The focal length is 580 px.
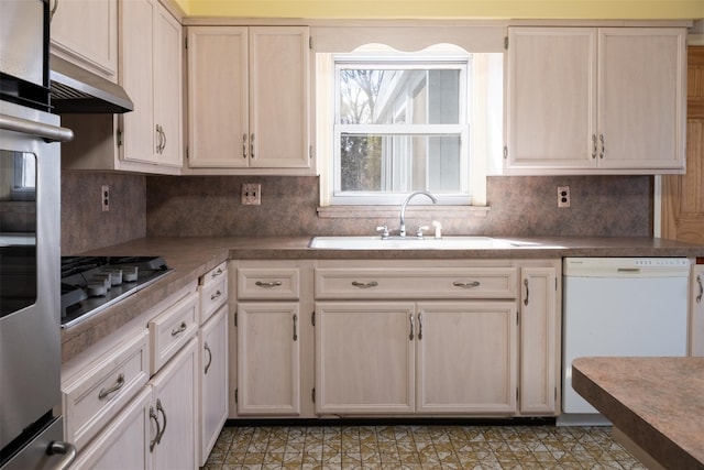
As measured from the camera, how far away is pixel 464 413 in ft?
8.94

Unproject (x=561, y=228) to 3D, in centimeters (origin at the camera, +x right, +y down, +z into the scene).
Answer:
(121, -4, 334)

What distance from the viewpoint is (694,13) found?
3.04m

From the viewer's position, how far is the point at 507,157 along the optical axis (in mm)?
2998

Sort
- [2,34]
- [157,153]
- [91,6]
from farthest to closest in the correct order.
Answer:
[157,153] → [91,6] → [2,34]

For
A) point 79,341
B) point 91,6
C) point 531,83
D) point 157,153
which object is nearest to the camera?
point 79,341

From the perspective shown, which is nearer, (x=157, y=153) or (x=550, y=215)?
(x=157, y=153)

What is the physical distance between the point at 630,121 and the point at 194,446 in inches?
102

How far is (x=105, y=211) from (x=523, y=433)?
2.21 metres

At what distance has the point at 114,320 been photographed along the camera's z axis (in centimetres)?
128

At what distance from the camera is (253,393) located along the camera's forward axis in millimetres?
2695

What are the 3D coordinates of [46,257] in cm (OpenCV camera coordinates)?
(-49, 4, 93)

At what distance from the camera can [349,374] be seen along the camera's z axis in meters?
2.71

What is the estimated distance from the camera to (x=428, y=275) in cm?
267

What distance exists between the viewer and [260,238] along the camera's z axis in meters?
3.16

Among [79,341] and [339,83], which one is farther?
[339,83]

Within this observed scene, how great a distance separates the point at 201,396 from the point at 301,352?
24.3 inches

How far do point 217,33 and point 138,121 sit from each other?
891mm

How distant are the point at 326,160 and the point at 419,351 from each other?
1.26m

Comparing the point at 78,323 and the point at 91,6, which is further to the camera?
the point at 91,6

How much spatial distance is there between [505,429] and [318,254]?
123 centimetres

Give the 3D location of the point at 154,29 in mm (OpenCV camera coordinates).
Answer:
(-847, -882, 2480)

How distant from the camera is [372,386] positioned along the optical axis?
2707 millimetres
